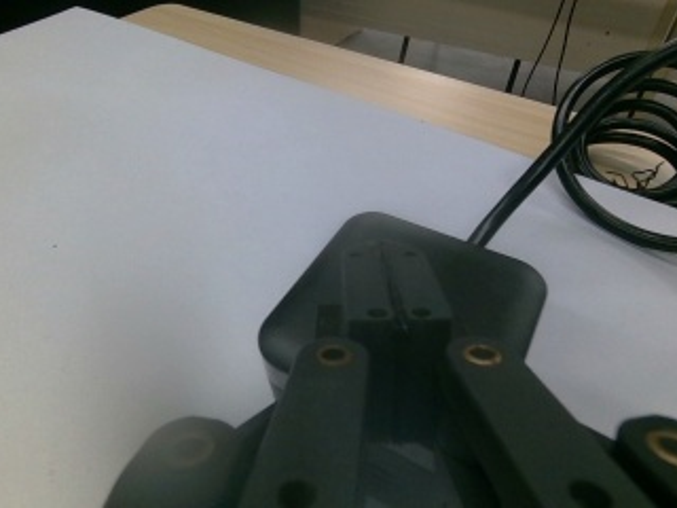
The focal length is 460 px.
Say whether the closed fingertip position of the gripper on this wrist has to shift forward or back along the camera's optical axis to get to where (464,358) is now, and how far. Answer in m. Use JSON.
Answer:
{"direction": "back", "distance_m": 0.043}

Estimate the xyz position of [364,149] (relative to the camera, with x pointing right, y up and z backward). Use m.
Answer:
(0.015, 0.060, -0.261)

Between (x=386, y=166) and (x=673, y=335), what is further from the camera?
(x=386, y=166)

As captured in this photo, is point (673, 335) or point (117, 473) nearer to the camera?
point (117, 473)

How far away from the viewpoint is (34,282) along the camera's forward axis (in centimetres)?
20.3

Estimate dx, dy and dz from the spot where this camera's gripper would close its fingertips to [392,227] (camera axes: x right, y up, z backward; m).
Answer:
(0.006, 0.013, -0.010)

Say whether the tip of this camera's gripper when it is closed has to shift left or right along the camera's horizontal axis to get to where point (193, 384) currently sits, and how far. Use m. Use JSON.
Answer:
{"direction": "left", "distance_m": 0.061}

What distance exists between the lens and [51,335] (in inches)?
7.19

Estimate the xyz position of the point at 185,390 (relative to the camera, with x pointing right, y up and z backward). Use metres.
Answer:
(-0.055, -0.049, -0.164)

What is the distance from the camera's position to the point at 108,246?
0.711ft

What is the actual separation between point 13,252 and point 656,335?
280mm

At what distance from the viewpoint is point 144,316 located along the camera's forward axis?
0.614 ft

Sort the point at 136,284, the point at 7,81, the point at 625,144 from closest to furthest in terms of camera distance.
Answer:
the point at 136,284 → the point at 625,144 → the point at 7,81

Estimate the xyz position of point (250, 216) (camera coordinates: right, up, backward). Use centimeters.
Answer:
(-4.3, 1.8, -22.6)

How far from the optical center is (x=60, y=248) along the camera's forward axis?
21.7cm

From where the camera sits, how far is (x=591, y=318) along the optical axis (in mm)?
179

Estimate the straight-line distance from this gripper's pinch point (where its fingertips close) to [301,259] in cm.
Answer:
9.6

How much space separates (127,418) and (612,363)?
17.3 cm

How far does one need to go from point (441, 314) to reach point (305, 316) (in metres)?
0.038

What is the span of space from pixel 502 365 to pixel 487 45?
1.439 m

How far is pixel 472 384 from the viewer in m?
0.064

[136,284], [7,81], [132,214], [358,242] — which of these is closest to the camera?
[358,242]

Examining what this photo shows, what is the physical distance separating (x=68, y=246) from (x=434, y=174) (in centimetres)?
18.5

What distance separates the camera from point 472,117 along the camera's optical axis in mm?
319

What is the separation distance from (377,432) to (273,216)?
0.157 m

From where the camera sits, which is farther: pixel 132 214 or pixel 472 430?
pixel 132 214

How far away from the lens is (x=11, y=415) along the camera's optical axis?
0.525 feet
